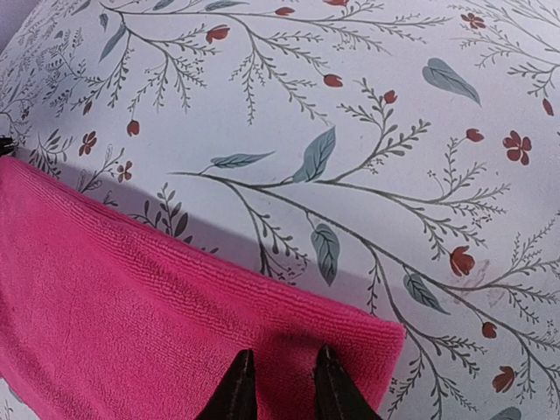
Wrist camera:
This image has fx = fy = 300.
* **the spot at 246,80 observed depth:** 5.5 inches
* **d(the spot at 196,13, the spot at 246,80):** 3.2 inches
* **range to the spot at 288,255:** 4.6 inches
* **the spot at 196,13 depth value:** 6.5 inches
* **camera-to-spot at 333,45 distance:** 5.3 inches
* **sensor-to-spot at 121,116 distance:** 6.1 inches
* **measured depth of the spot at 355,187:** 4.6 inches
